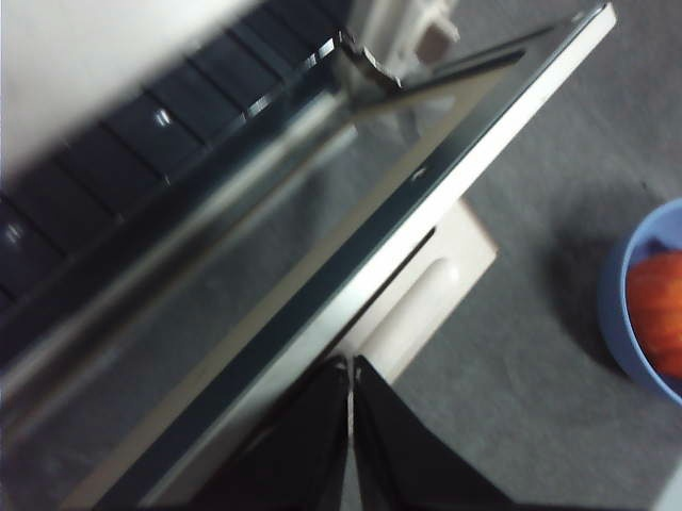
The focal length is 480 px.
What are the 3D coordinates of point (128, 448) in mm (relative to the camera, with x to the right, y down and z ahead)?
(-53, 47, 118)

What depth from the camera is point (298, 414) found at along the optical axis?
0.09 metres

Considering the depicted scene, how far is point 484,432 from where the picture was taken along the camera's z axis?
0.30m

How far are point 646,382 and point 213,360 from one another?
28.8 cm

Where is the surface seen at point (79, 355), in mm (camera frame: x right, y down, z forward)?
(-149, 55, 269)

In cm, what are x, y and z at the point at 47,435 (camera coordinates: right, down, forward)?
(-16.1, 9.6, 25.8)

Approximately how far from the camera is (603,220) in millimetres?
344

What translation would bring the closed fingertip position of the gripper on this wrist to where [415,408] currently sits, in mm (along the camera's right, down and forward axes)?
(39, 63, 171)

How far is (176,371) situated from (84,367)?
1.90 inches

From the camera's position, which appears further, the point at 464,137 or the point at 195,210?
the point at 195,210

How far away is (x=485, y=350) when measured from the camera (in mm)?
309

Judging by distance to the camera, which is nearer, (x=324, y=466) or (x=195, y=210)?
(x=324, y=466)

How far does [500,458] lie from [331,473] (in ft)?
0.80

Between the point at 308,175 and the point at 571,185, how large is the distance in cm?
18.7

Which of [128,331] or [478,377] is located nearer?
[128,331]

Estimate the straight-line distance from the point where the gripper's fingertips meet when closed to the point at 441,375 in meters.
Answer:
0.19

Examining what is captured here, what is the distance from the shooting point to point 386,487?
71mm

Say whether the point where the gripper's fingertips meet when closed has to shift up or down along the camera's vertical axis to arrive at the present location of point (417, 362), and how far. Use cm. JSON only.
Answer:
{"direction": "down", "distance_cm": 3.7}

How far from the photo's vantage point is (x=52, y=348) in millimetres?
268

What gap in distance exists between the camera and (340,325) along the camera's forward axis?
0.11 m

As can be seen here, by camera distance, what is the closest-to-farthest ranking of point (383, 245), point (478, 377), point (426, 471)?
point (426, 471) → point (383, 245) → point (478, 377)

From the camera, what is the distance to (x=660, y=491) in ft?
1.01

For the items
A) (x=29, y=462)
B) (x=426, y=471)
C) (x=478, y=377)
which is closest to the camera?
(x=426, y=471)

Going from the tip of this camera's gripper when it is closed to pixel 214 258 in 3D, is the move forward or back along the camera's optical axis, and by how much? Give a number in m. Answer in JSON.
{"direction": "forward", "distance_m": 0.169}

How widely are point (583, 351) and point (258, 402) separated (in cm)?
28.2

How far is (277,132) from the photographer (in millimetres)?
309

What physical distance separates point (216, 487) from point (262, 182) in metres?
0.25
